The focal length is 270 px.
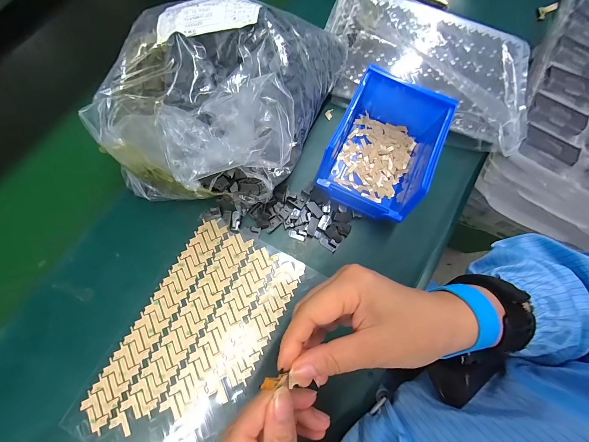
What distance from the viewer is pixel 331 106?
0.366 m

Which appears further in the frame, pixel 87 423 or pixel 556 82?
pixel 556 82

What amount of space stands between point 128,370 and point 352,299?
25.4 centimetres

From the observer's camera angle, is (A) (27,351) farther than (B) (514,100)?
No

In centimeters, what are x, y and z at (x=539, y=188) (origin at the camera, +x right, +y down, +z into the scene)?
(33.5, -4.4, 36.9)

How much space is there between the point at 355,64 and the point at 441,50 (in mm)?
124

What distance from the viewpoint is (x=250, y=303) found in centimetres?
29.6

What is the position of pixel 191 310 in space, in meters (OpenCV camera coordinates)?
(-0.112, 0.097, 0.292)

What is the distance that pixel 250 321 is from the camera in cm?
29.2

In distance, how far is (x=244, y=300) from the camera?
29.7cm

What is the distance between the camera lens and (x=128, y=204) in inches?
12.29

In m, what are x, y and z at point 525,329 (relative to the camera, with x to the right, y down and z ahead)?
(0.166, 0.078, 0.194)

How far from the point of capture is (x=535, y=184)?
0.369 metres

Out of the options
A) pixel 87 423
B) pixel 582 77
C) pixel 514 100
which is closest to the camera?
pixel 87 423

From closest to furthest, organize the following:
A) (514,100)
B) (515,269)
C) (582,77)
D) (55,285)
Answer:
(515,269), (55,285), (514,100), (582,77)

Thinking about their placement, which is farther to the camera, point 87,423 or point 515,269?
point 87,423

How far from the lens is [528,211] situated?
0.405 metres

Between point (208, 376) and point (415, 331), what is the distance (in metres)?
0.220

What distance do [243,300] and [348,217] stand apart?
153 mm

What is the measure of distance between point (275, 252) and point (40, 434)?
285 millimetres

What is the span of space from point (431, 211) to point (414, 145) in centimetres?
8.8

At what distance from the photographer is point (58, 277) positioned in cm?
29.2

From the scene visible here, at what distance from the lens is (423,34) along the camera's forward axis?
0.382 meters
